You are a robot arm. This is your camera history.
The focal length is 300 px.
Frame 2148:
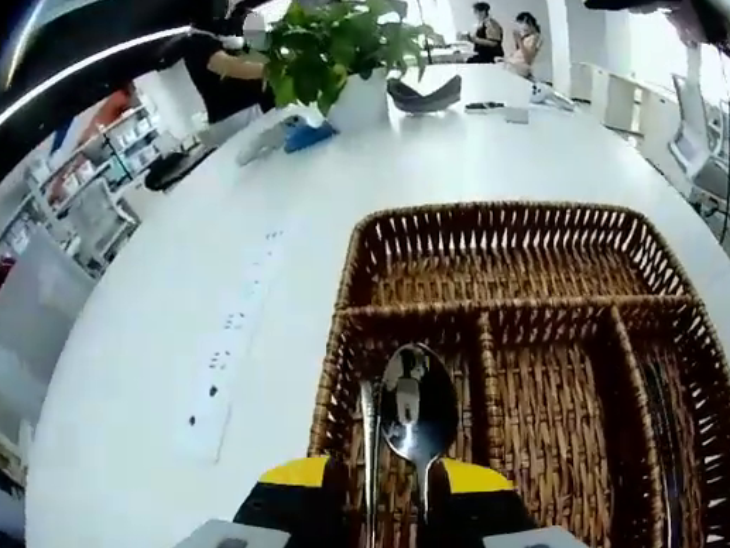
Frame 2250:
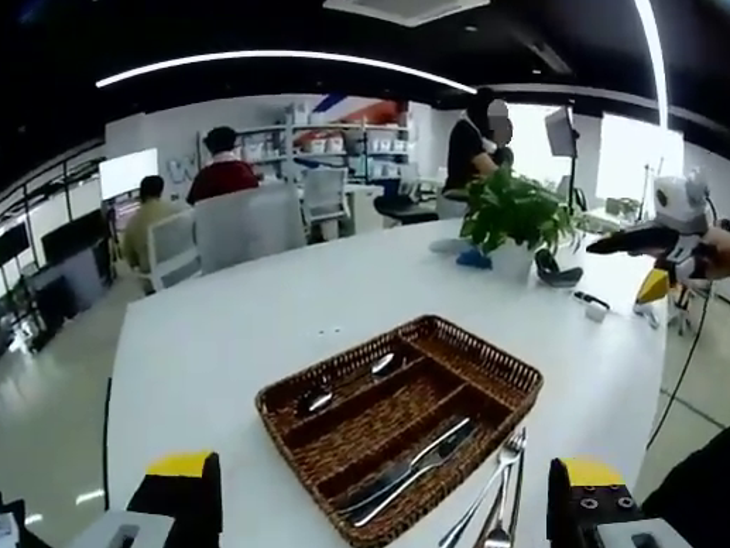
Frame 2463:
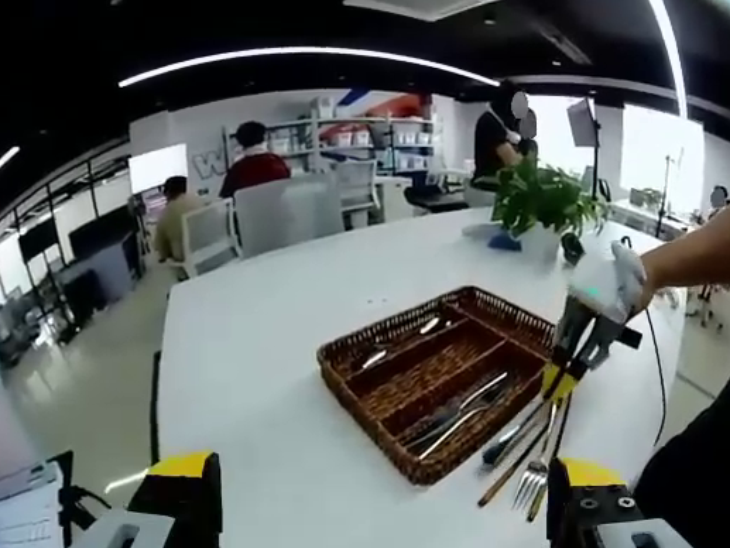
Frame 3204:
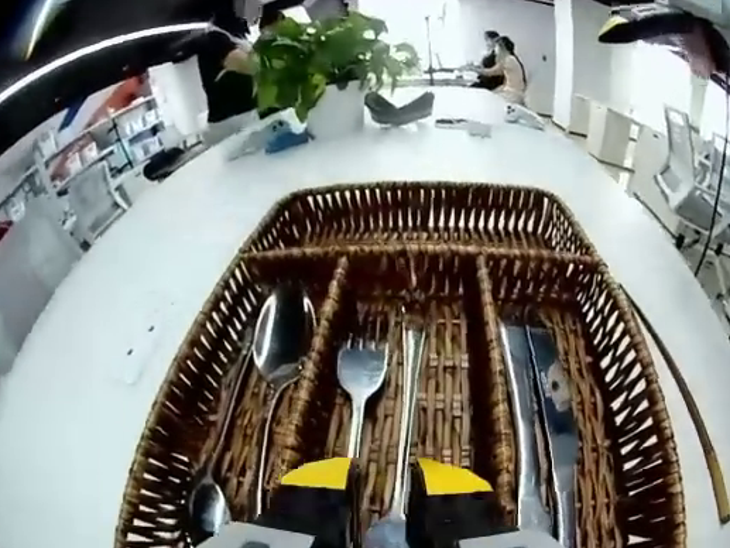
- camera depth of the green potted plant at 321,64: 47 cm
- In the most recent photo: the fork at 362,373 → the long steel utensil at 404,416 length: 3 cm
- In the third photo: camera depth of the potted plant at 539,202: 73 cm
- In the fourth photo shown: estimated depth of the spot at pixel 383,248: 18 cm
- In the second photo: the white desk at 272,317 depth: 66 cm
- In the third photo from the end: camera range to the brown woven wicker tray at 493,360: 44 cm
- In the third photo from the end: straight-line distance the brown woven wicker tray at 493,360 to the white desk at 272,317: 48 cm
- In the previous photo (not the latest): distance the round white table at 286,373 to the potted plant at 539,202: 78 cm
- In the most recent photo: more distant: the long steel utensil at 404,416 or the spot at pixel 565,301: The spot at pixel 565,301
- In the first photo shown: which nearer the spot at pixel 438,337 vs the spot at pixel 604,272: The spot at pixel 438,337
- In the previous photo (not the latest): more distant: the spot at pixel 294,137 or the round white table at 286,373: The spot at pixel 294,137
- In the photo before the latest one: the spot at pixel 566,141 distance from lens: 403 cm
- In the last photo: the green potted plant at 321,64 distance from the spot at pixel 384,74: 15 cm
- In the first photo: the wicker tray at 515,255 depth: 22 cm
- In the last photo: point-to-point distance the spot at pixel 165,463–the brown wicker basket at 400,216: 26 cm
